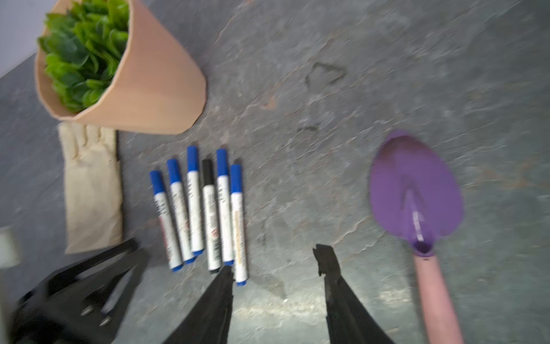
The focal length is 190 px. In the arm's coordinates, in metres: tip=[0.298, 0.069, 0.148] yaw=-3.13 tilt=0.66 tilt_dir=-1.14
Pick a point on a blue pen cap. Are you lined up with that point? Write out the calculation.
Blue pen cap: at (220, 153)
Where the gripper would land, going straight down: (311, 227)
Gap right in the picture ~ -0.116 m
Gap up in the picture ~ 0.086 m
Picture right, in the arm's axes = (cos(yaw), sin(yaw)) = (cos(-3.13), sin(-3.13)) = (-1.000, -0.012)
Picture up, in the arm's axes = (-sin(yaw), cos(yaw)) = (0.012, -1.000)
Move = gap right * picture right + gap up * picture up = -0.116 * (-1.000, -0.012) + 0.086 * (0.012, -1.000) = (0.117, -0.085) m
Goal = tip + move = (0.298, 0.069) + (0.117, -0.085) = (0.415, -0.016) m
Distance to move = sqrt(0.117**2 + (-0.085)**2) = 0.145 m
Lined up (within 0.02 m)? 0.145 >= 0.02, so no
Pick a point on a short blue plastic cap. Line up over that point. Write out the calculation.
Short blue plastic cap: at (174, 175)
Where the gripper would land, going straight down: (311, 227)
Gap right in the picture ~ -0.191 m
Gap up in the picture ~ 0.061 m
Picture right, in the arm's axes = (cos(yaw), sin(yaw)) = (cos(-3.13), sin(-3.13)) = (-1.000, -0.012)
Picture up, in the arm's axes = (-sin(yaw), cos(yaw)) = (0.012, -1.000)
Move = gap right * picture right + gap up * picture up = -0.191 * (-1.000, -0.012) + 0.061 * (0.012, -1.000) = (0.192, -0.059) m
Goal = tip + move = (0.298, 0.069) + (0.192, -0.059) = (0.490, 0.010) m
Distance to move = sqrt(0.192**2 + (-0.059)**2) = 0.201 m
Lined up already (within 0.02 m)? 0.201 >= 0.02, so no
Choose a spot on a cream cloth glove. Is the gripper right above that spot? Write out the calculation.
Cream cloth glove: at (88, 142)
Where the gripper would land, going straight down: (311, 227)
Gap right in the picture ~ -0.386 m
Gap up in the picture ~ 0.120 m
Picture right, in the arm's axes = (cos(yaw), sin(yaw)) = (cos(-3.13), sin(-3.13)) = (-1.000, -0.012)
Picture up, in the arm's axes = (-sin(yaw), cos(yaw)) = (0.012, -1.000)
Move = gap right * picture right + gap up * picture up = -0.386 * (-1.000, -0.012) + 0.120 * (0.012, -1.000) = (0.387, -0.115) m
Goal = tip + move = (0.298, 0.069) + (0.387, -0.115) = (0.685, -0.046) m
Distance to move = sqrt(0.387**2 + (-0.115)**2) = 0.404 m
Lined up (within 0.02 m)? 0.404 >= 0.02, so no
